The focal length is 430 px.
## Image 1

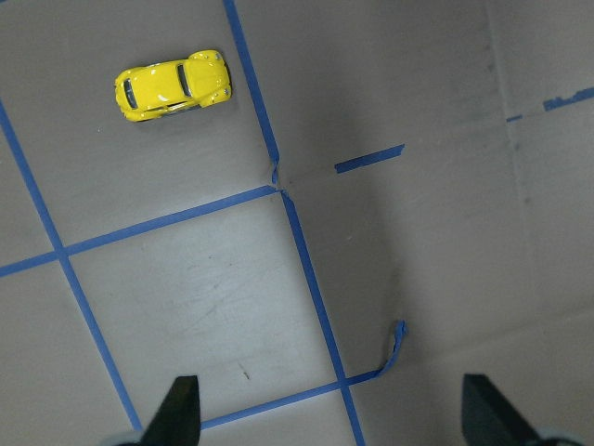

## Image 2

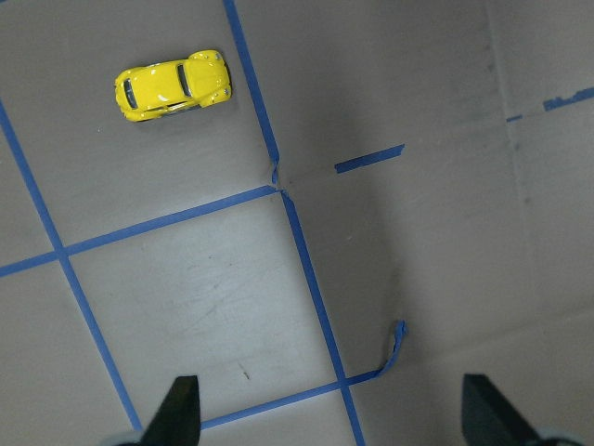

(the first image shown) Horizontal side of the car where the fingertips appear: right
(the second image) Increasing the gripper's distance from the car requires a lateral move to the right.
